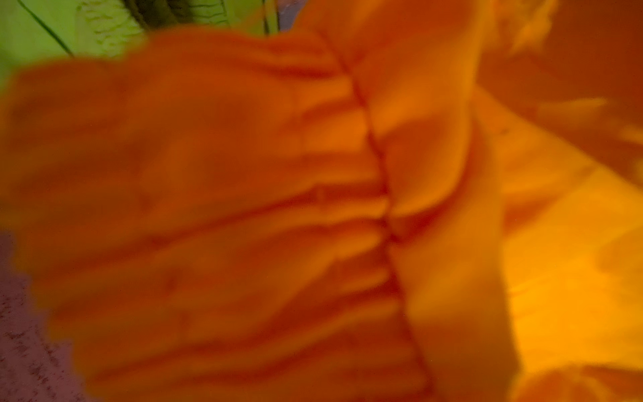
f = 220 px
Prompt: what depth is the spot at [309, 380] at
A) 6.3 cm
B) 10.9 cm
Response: A

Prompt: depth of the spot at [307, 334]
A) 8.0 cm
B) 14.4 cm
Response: A

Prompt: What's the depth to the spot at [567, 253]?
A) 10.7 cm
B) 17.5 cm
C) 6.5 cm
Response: C

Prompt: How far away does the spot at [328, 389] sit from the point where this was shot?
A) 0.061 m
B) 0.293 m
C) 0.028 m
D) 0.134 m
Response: A

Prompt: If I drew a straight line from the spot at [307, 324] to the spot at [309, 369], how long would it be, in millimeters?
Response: 15 mm

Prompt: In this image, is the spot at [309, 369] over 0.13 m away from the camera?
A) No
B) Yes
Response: A

